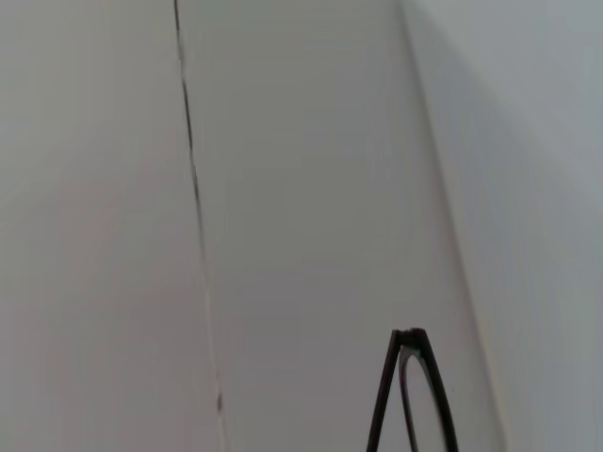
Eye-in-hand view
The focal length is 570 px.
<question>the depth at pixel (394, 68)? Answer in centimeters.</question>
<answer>78.0</answer>
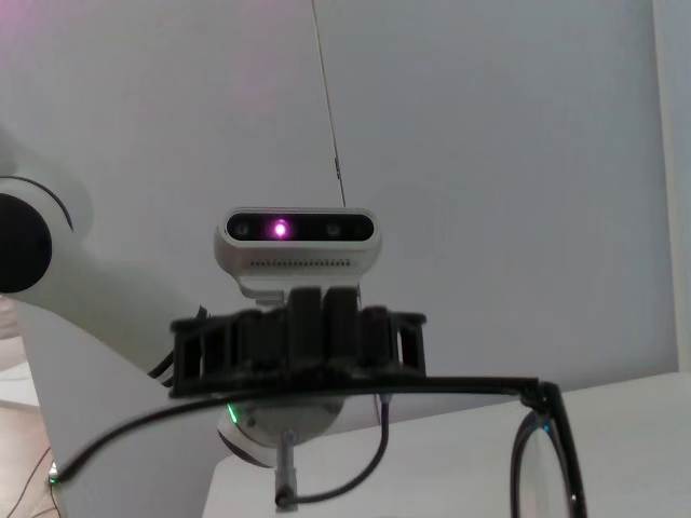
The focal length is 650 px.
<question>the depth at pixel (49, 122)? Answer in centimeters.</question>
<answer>71.9</answer>
